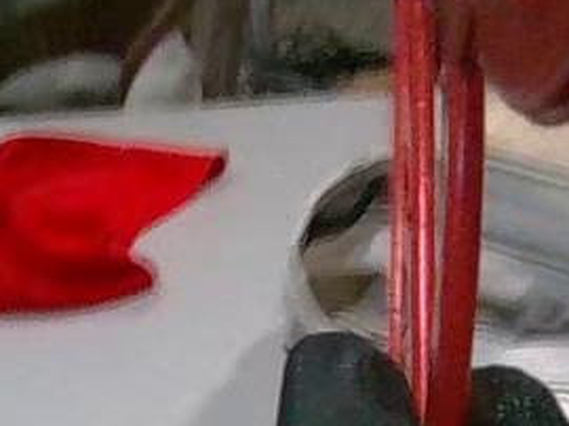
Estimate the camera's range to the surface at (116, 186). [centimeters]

Looks like 58.3 centimeters.

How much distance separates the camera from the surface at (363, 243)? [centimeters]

Estimated at 33.2 centimeters.

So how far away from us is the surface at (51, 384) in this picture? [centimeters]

It's 37.2 centimeters away.

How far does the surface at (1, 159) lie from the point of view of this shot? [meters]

Approximately 0.597 meters.

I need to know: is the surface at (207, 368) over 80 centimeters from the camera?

no

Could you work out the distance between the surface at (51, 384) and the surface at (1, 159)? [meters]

It's about 0.265 meters.

